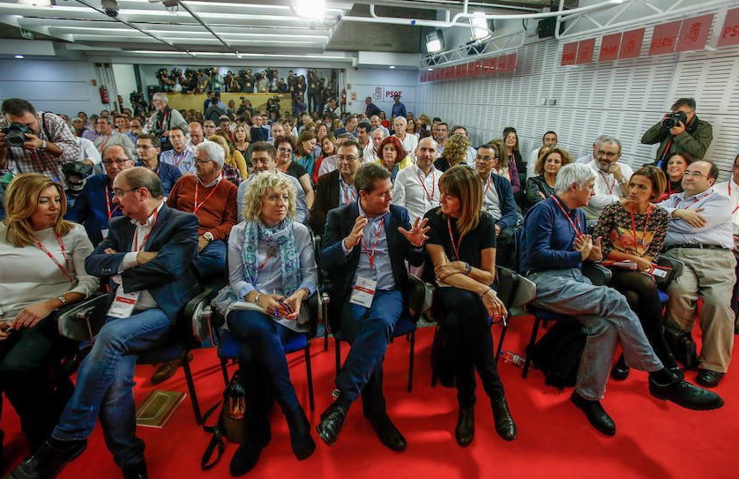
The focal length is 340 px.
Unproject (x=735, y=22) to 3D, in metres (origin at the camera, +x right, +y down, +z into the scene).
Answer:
(3.67, -2.18, 3.43)

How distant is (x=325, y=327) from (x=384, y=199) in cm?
84

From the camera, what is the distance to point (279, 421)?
2.06 m

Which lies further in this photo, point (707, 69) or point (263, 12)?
point (263, 12)

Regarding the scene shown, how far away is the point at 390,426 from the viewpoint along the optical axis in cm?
191

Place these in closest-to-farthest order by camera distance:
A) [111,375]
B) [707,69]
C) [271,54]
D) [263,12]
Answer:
[111,375], [707,69], [263,12], [271,54]

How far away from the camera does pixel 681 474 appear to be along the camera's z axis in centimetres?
175

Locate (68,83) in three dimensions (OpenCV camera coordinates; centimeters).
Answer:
(-1060, -549, 1224)

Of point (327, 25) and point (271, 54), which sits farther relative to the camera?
point (271, 54)

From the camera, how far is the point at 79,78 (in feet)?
40.3

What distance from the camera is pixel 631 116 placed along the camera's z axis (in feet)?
15.9

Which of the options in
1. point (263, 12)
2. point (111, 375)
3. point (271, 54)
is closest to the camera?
point (111, 375)

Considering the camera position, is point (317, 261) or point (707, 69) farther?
point (707, 69)

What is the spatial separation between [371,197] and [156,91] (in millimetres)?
15908

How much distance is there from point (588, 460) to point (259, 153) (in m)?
3.20

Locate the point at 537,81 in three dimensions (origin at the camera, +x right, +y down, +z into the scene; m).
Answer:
(3.25, -3.05, 6.62)

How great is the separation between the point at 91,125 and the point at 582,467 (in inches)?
572

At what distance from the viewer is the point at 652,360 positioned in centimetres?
199

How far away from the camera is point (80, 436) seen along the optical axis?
157cm

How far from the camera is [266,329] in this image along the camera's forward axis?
1753 mm

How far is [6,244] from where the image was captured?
6.04ft

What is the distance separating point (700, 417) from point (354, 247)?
2.41 meters

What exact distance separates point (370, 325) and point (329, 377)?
807 millimetres
